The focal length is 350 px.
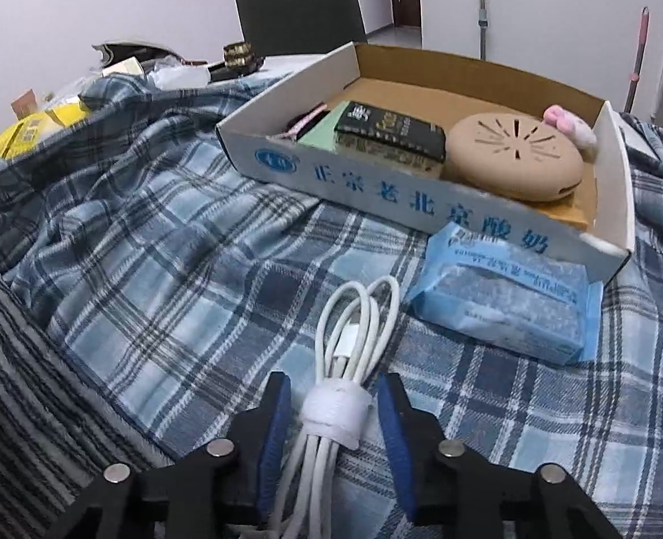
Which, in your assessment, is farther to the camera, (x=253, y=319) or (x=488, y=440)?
(x=253, y=319)

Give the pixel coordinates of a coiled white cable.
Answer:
(339, 408)

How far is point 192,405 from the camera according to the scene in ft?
0.431

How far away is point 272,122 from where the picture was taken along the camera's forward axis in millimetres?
242

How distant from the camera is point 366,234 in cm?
18.3

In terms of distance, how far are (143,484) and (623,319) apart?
194 millimetres

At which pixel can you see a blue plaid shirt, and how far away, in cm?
(150,255), 17.1 cm

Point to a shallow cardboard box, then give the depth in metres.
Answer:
(387, 187), 0.164 metres

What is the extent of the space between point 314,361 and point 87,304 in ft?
0.414

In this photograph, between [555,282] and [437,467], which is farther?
[555,282]

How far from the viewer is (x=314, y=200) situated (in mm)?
200

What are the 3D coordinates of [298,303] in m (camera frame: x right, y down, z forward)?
(-0.015, 0.015, 0.155)

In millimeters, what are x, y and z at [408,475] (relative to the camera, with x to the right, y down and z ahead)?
(19, 49, 71)

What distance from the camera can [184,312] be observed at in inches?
6.42

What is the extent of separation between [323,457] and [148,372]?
9.9cm

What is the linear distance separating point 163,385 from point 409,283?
12.1 centimetres

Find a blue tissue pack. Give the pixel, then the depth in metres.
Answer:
(506, 306), 0.118 metres

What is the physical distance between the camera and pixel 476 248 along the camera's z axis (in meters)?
0.129

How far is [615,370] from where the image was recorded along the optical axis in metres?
0.109

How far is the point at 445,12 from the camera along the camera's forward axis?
984 mm

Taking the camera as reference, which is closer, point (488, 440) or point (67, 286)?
point (488, 440)
